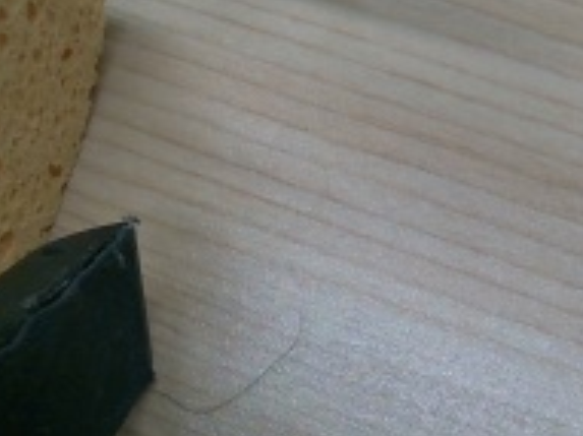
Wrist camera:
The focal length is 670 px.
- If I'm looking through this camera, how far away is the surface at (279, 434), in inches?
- 3.7 in
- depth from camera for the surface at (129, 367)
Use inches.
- 3.3 in
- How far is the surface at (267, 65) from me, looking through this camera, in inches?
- 4.8 in
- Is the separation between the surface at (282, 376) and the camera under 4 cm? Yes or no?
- no
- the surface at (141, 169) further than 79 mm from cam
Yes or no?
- yes
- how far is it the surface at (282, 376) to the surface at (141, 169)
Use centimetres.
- 4.3 cm
